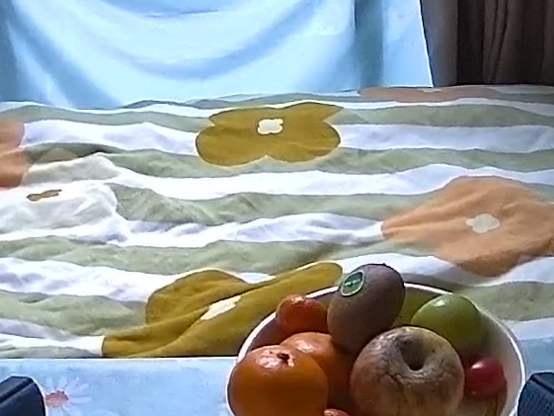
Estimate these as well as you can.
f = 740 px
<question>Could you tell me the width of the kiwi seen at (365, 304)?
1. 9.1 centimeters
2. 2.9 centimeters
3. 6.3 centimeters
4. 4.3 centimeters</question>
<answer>4.</answer>
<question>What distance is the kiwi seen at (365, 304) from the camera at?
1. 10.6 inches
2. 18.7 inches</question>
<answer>2.</answer>
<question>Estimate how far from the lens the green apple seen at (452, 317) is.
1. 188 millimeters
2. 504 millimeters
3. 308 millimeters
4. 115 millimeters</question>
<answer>2.</answer>
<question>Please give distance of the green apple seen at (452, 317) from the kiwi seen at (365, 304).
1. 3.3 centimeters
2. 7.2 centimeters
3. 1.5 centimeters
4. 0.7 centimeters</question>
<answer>2.</answer>
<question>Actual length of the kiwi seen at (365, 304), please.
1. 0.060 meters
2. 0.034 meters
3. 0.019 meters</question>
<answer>1.</answer>
